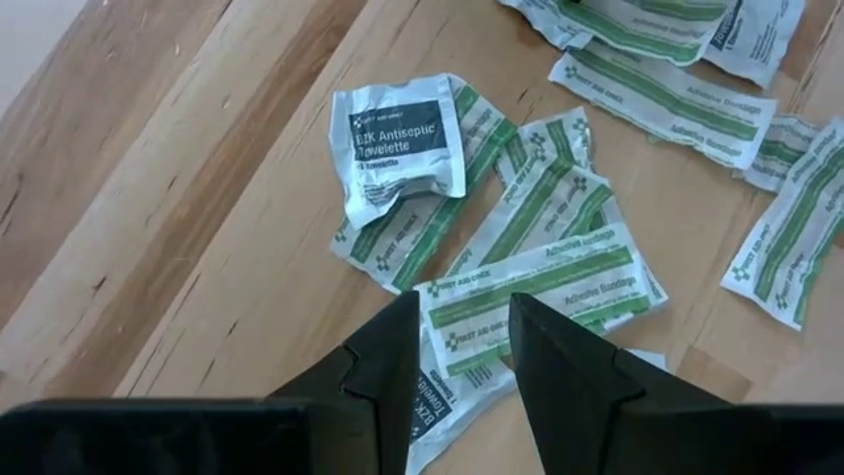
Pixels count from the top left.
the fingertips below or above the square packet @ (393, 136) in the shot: below
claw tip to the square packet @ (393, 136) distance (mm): 83
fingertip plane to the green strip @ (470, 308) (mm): 46
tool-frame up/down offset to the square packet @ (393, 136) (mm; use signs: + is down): -37
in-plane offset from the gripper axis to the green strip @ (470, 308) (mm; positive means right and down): 7, 23
